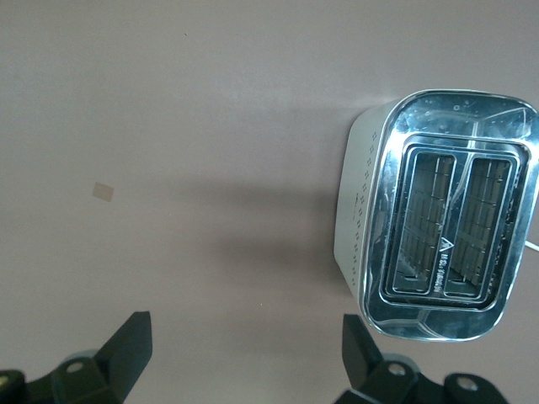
Question: Give the along-axis distance from the fingertip plane to the toaster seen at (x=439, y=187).
A) 6.3 in B) 13.7 in
Answer: A) 6.3 in

Question: In its own camera frame, must the tool tip rise or drop to point straight at the toaster?
A) down B) up
Answer: B) up

Question: So is the toaster left of the fingers, or right of them?
A) left B) right
Answer: B) right

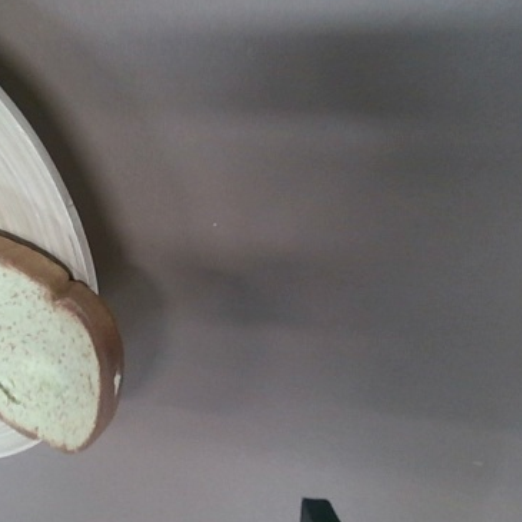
Question: Give the along-axis distance from the fingertip plane to the bread.
A) 5.1 in B) 1.9 in C) 8.3 in D) 3.2 in
Answer: A) 5.1 in

Question: In its own camera frame, must the tool tip rise or drop to point straight at the bread?
A) down B) up
Answer: B) up

Question: So is the bread left of the fingers, or right of them?
A) right B) left
Answer: B) left

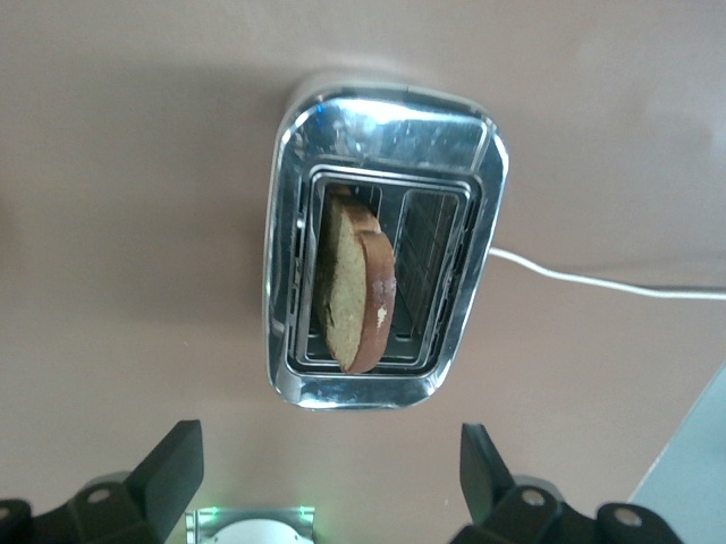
Question: Give the along-axis distance from the fingertip plane to the bread.
A) 16.3 in B) 4.5 in C) 6.9 in D) 10.6 in
Answer: B) 4.5 in

Question: In its own camera frame, must the tool tip rise or drop to point straight at the bread?
A) up B) down
Answer: A) up

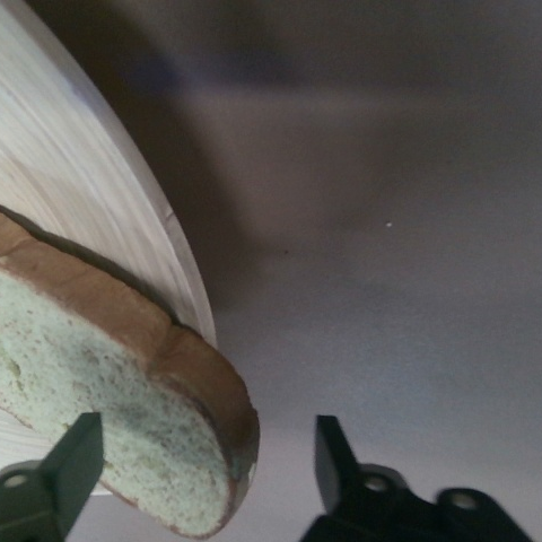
Question: In its own camera frame, must the tool tip rise or drop to point straight at the bread?
A) up B) down
Answer: A) up

